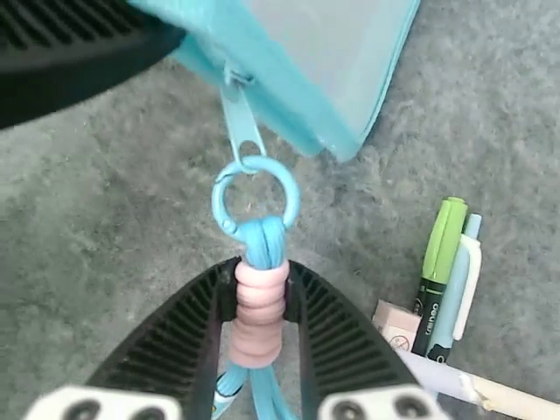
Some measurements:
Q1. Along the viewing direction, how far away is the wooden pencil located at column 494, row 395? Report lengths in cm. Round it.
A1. 18

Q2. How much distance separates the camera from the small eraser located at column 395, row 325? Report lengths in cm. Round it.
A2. 18

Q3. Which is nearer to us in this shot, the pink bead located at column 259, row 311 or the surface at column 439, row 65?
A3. pink bead located at column 259, row 311

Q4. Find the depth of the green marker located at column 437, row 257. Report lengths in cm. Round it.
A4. 18

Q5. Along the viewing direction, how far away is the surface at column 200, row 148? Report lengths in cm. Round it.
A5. 18

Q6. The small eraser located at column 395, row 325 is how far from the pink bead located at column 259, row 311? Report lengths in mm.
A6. 81

